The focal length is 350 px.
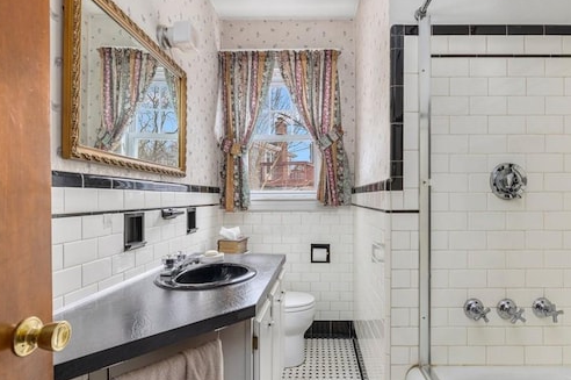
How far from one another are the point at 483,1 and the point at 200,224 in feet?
6.57

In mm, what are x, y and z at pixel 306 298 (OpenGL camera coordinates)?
(156, -756, -2403)

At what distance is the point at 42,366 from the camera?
25.7 inches

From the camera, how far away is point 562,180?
150cm

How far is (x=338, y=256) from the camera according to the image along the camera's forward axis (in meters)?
2.83

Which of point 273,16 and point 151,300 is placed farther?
point 273,16

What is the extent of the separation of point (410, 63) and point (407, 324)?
117 centimetres

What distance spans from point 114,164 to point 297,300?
4.86 ft

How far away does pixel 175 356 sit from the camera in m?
1.05

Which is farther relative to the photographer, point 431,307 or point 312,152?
point 312,152

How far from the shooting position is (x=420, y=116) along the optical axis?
1.51 m

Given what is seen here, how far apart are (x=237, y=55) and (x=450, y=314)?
2.40m

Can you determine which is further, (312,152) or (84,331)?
(312,152)

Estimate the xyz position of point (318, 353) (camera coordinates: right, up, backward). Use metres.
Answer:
(0.25, -1.21, -2.53)

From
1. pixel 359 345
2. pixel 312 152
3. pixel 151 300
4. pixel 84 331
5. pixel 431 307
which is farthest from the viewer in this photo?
pixel 312 152

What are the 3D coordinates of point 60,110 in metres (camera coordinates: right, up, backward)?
(-0.70, 0.25, -1.14)

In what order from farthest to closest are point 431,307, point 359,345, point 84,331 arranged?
point 359,345 → point 431,307 → point 84,331

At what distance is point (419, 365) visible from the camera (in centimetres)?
150

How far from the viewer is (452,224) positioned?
5.03ft

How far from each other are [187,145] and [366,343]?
1664 mm

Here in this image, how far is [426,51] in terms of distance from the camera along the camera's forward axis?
1517 mm

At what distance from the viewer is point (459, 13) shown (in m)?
1.51

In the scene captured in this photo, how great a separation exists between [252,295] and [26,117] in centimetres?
88
